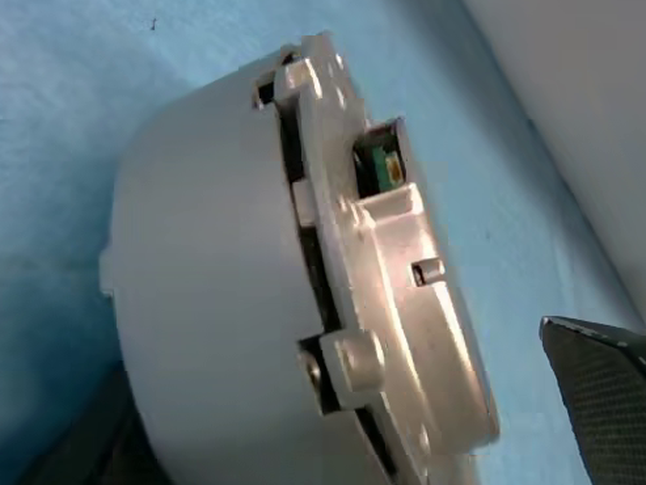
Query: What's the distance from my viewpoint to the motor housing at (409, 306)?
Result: roughly 0.072 m
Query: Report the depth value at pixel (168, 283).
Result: roughly 0.066 m
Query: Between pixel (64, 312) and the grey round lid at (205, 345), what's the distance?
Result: roughly 0.039 m
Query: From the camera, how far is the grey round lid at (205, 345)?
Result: roughly 0.063 m
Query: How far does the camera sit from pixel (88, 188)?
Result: roughly 0.098 m
